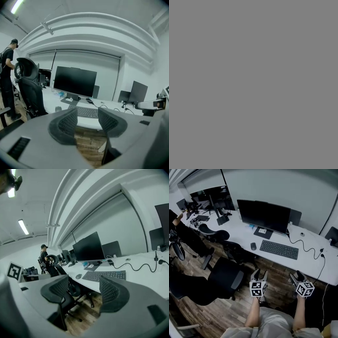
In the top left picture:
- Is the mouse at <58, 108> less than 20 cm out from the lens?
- no
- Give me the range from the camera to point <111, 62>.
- About 103.6 cm.
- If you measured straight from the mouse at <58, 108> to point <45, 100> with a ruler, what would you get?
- It's about 24.9 cm.
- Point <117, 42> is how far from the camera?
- Approximately 75.7 cm.
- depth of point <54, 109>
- Looks like 40.7 cm.
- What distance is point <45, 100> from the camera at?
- Its depth is about 50.4 cm.
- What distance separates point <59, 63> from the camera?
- Looks like 122.5 cm.
